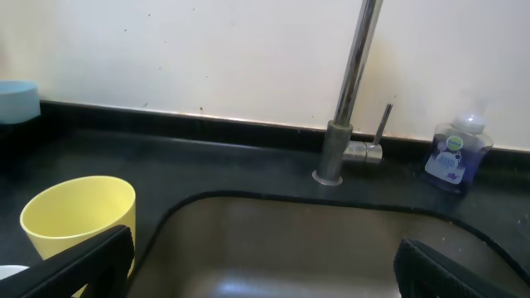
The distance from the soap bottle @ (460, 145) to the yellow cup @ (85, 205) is 53.7 cm.
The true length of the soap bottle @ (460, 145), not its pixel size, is 13.7 cm.
